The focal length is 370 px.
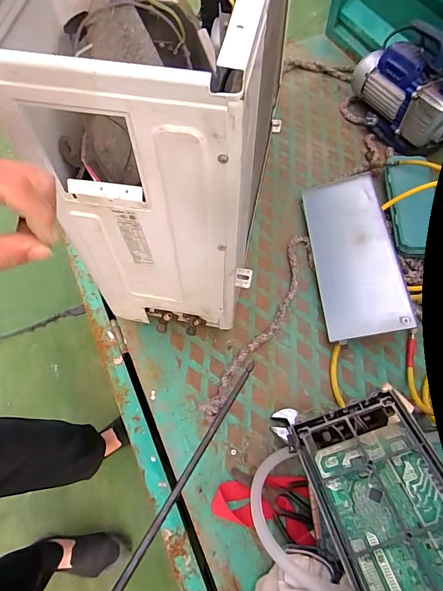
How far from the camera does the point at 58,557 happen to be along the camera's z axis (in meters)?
0.981

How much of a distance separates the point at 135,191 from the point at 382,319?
53.7cm

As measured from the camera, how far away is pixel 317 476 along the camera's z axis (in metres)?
0.519

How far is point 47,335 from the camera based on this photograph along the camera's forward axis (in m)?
1.367

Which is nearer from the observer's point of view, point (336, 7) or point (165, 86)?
point (165, 86)

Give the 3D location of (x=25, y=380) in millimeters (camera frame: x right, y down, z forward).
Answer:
(-693, 302, 1301)

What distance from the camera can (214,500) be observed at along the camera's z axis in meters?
0.638

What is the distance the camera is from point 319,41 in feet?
4.202

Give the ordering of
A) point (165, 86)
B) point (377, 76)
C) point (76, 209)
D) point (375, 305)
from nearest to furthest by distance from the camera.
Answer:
1. point (165, 86)
2. point (76, 209)
3. point (375, 305)
4. point (377, 76)

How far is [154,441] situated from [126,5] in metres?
0.675

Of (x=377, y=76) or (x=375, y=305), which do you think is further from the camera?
(x=377, y=76)

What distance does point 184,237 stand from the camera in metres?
0.468

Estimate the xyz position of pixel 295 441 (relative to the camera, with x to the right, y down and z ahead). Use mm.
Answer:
(111, 220, 556)

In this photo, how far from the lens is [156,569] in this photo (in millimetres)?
1113

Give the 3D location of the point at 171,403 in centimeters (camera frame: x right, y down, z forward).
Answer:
(-9.8, 21.0, 71.3)

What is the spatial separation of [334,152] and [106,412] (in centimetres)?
107.3

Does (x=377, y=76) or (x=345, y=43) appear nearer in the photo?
(x=377, y=76)

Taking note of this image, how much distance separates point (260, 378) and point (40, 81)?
0.601 metres

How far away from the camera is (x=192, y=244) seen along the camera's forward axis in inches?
18.81

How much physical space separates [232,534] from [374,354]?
429 millimetres

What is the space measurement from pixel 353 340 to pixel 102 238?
1.776ft

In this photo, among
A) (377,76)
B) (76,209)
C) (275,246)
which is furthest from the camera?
(377,76)

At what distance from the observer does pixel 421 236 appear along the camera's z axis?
0.794 metres
